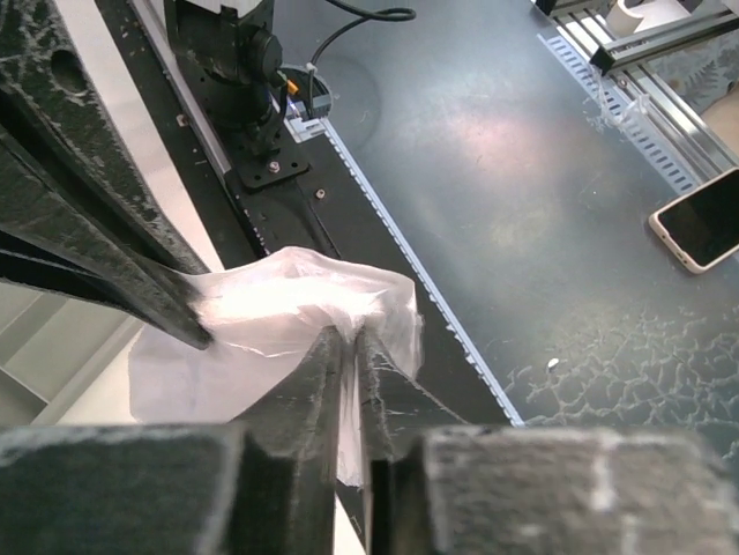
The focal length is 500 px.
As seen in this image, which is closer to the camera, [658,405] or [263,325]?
[263,325]

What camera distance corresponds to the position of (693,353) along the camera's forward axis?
19.42 inches

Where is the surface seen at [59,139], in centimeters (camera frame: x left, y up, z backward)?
(6.8, 3.0, -10.7)

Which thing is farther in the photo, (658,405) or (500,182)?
(500,182)

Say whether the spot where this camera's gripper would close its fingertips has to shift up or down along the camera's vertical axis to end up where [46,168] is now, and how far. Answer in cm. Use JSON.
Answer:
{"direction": "up", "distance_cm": 4.3}

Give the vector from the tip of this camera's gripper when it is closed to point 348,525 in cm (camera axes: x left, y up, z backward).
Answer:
(1.0, -17.1, -22.8)

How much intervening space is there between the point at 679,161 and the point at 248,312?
63.8 centimetres

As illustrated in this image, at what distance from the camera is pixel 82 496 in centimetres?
3.1

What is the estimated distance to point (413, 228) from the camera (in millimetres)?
499

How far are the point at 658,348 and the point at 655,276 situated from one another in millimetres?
81

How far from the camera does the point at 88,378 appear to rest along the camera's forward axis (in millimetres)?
376

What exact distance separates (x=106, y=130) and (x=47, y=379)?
1.114ft

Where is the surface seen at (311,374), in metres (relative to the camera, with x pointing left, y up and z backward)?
(0.012, -0.020, -0.105)

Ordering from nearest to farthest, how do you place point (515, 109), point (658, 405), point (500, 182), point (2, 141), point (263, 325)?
point (2, 141)
point (263, 325)
point (658, 405)
point (500, 182)
point (515, 109)

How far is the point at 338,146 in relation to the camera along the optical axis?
52.9cm

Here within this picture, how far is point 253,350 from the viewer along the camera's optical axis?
149mm

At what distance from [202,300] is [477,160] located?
465mm

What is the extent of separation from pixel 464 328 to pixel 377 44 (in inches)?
14.66

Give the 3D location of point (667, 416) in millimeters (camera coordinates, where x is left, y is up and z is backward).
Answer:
(-273, -127, -458)

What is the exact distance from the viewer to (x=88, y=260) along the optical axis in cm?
11.7

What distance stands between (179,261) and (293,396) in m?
0.06

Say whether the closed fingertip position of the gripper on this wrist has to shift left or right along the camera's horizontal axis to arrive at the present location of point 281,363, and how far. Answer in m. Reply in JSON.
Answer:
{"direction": "left", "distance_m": 0.021}

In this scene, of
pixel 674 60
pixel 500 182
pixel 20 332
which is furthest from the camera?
pixel 674 60

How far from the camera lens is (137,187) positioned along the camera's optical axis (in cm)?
12.4

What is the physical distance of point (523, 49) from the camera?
0.65 m

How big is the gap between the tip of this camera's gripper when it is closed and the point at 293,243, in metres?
0.33

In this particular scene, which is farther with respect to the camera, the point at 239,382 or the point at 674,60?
the point at 674,60
